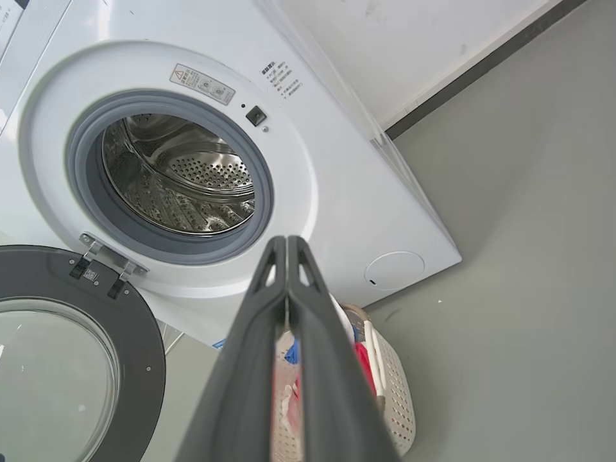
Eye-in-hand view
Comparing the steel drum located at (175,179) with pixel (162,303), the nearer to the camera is pixel (162,303).
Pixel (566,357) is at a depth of 46.1 cm.
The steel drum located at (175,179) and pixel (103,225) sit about 38.9 cm from each other.
